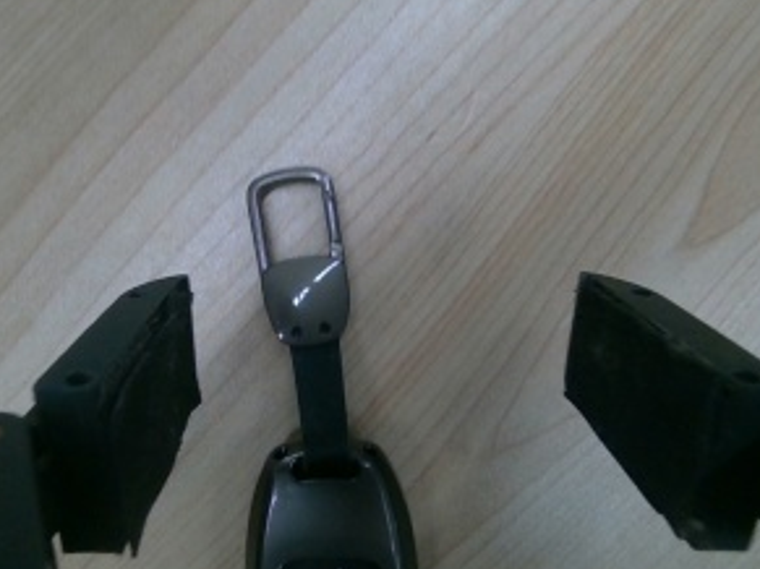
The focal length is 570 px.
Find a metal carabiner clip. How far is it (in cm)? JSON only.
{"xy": [306, 293], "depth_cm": 13.3}
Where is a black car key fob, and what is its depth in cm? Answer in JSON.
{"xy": [330, 533], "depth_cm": 12.9}
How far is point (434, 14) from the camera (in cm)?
13.9
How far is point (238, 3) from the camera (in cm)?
14.0
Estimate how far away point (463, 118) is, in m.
0.140
